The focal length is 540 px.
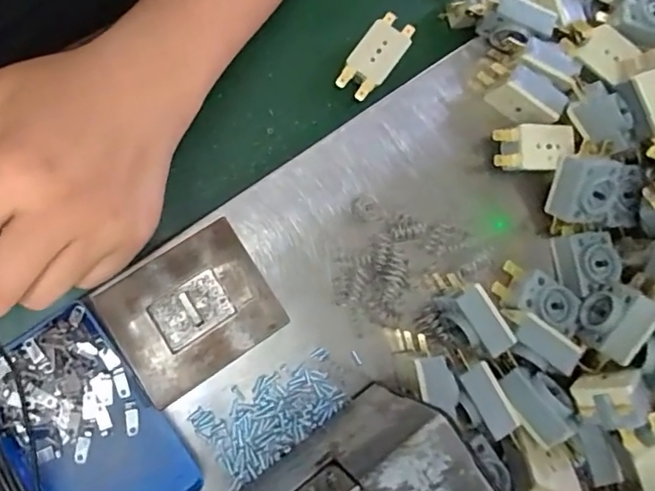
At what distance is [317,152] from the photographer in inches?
12.80

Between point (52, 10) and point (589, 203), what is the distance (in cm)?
33.2

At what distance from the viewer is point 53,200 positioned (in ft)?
0.644

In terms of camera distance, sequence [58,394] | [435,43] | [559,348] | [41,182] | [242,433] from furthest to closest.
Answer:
[435,43], [559,348], [242,433], [58,394], [41,182]

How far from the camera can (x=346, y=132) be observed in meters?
0.331

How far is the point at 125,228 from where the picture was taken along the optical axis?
0.731 feet

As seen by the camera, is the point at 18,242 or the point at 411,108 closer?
the point at 18,242

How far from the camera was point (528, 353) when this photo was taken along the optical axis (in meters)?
0.328

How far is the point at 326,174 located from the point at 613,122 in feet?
0.542

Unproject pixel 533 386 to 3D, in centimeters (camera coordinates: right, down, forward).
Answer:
(10.2, 7.0, 31.6)

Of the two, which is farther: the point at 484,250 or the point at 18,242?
the point at 484,250

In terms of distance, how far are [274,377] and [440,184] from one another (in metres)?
0.153

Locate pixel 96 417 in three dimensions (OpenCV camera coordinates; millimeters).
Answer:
(-119, 88, 270)

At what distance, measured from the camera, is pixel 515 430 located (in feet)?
1.063

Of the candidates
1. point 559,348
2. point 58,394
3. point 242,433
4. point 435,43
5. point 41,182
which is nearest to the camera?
point 41,182

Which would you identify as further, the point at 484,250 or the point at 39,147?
the point at 484,250

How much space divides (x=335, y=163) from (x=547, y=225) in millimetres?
137

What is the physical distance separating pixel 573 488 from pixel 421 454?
118 mm

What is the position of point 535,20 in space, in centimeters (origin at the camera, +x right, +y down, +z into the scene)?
(12.4, -13.9, 34.4)

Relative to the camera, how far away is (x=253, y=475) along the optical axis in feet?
0.970

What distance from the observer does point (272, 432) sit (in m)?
0.300

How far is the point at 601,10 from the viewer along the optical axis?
13.94 inches

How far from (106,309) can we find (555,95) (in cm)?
28.6
